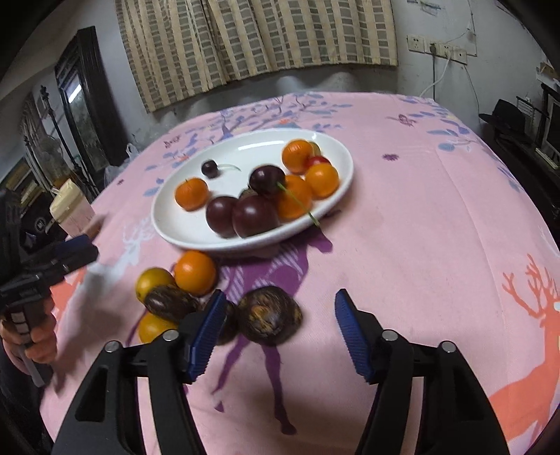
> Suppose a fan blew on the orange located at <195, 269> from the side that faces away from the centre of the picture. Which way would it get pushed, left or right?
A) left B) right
B
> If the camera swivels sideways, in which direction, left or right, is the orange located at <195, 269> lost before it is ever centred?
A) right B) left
A
